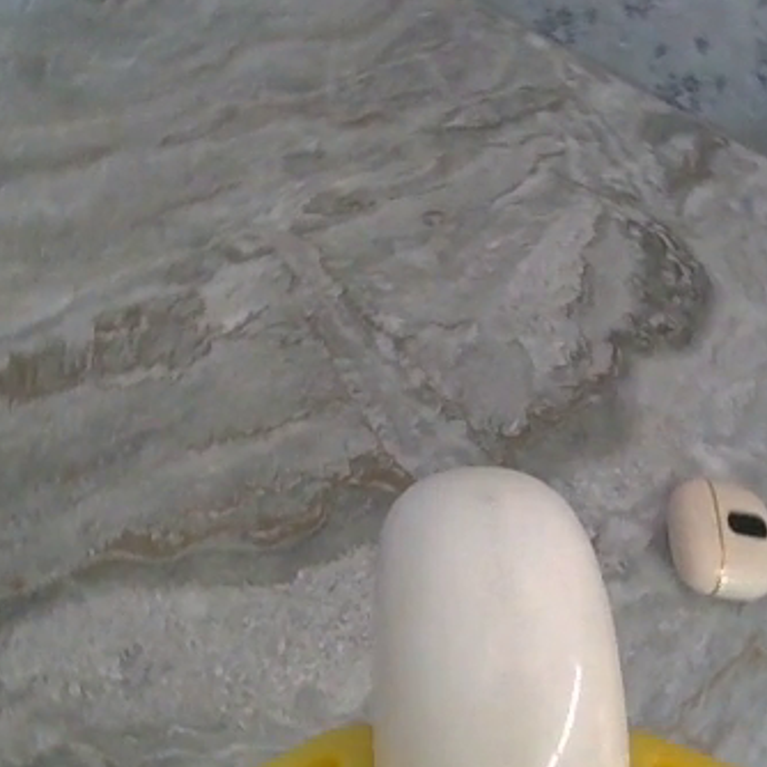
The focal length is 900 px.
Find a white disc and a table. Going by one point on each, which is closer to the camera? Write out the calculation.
White disc: pixel (497, 657), depth: about 6.7 cm
Table: pixel (83, 359), depth: about 37.6 cm
Depths: 6.7 < 37.6
Closer: white disc
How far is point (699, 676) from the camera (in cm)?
35.2
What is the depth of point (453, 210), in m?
0.494
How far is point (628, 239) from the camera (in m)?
0.515
